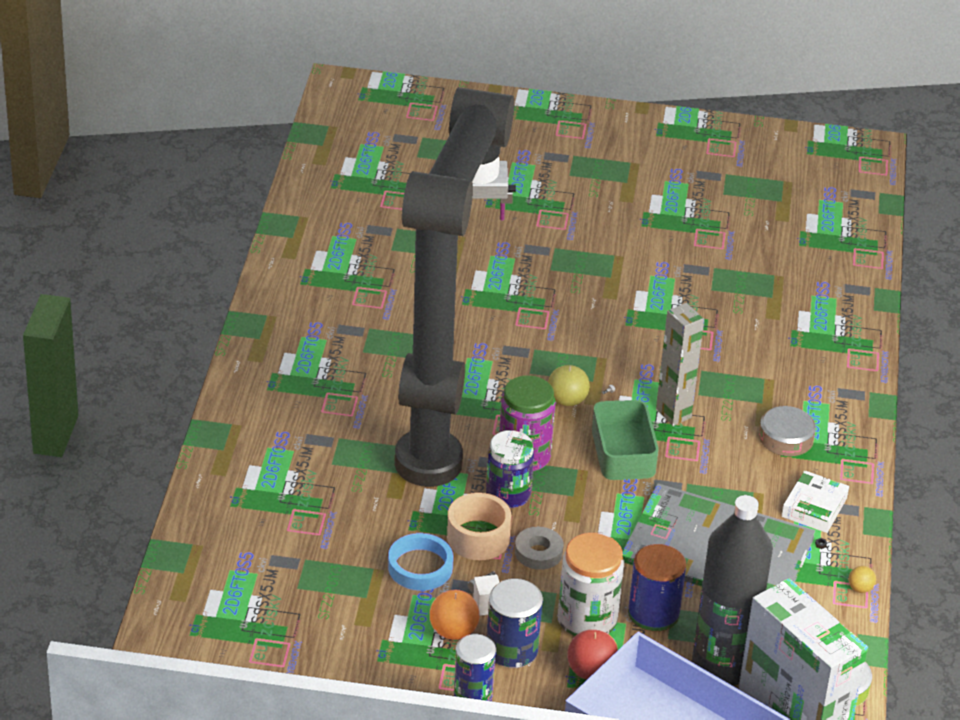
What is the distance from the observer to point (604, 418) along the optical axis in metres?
4.127

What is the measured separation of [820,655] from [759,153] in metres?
1.408

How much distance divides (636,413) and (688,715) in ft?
1.990

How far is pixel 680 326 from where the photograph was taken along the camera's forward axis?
402.4 centimetres

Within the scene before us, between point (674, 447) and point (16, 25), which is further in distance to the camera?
point (16, 25)

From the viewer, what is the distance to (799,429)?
13.443ft

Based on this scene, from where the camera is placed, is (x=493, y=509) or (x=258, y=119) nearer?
(x=493, y=509)

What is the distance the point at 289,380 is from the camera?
4.185 metres

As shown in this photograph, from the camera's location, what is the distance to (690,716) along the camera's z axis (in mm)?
3680

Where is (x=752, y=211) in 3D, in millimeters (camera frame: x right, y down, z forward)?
(467, -255, 4575)

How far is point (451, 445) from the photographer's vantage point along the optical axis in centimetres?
403.4

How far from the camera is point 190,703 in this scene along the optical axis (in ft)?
11.179

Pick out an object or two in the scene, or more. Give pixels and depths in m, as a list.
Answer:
- can (514, 622): 3.674 m

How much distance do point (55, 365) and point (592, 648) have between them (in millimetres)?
1731

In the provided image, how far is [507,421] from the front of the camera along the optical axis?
3992 millimetres

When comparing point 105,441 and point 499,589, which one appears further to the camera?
point 105,441

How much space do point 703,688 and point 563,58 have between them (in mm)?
2711

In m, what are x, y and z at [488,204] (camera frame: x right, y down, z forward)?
(0.015, -0.266, 4.557)
